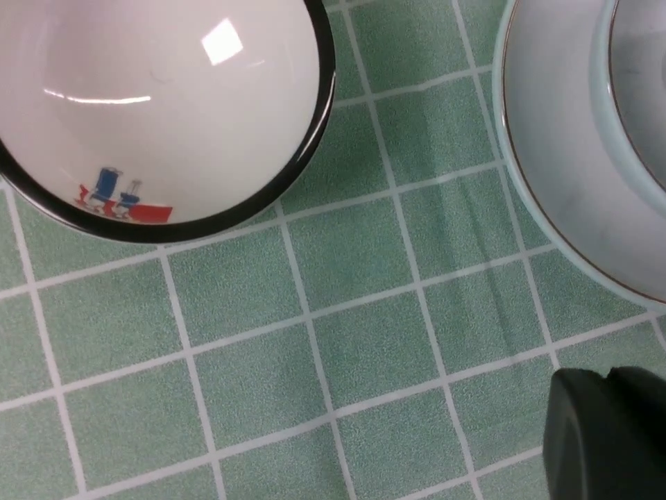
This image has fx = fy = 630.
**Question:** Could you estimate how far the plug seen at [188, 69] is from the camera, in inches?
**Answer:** I can't see the plug here.

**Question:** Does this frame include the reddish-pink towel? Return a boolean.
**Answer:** False

**Question:** Give me the direct distance from the white black-rimmed bowl seen at [139, 103] to pixel [644, 198]. Report lengths in inches.
**Answer:** 7.2 in

